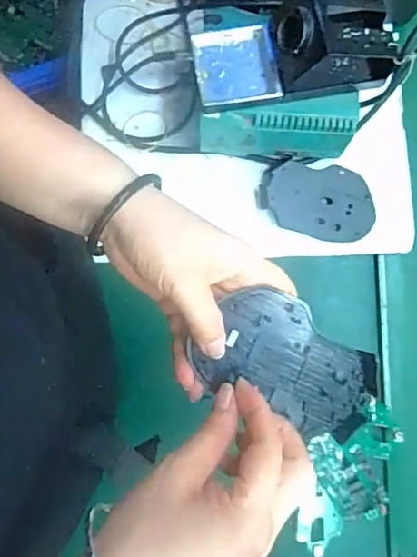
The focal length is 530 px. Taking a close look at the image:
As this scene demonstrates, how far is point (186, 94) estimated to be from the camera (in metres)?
0.54

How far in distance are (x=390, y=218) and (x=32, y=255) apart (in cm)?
35.3

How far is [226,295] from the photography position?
0.33 m

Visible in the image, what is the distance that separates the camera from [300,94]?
0.44 m

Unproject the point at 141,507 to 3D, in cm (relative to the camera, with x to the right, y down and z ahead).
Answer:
(-3.1, 10.8, 27.7)

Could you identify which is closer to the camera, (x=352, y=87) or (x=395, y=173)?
(x=352, y=87)

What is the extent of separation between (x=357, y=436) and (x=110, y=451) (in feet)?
0.76

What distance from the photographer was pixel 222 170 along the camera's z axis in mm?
653

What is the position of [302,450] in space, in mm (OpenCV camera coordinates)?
(52, 92, 306)

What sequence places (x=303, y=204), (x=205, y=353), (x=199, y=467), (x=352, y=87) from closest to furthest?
(x=199, y=467), (x=205, y=353), (x=352, y=87), (x=303, y=204)

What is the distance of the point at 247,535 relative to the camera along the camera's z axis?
26.4 centimetres

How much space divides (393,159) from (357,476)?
303mm

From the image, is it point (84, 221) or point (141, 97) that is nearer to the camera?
point (84, 221)

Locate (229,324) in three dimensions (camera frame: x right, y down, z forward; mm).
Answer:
(13, 27, 331)

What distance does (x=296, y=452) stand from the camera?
0.30 meters

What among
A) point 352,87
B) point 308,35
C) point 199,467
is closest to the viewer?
point 199,467

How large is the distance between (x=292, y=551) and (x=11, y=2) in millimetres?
847

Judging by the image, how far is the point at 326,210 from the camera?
0.51 m

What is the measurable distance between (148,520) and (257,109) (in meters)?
0.32

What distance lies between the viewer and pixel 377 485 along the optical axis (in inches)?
19.54

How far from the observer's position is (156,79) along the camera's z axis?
0.55 metres

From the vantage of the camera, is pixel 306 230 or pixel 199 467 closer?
pixel 199 467

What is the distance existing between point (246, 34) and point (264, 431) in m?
0.33
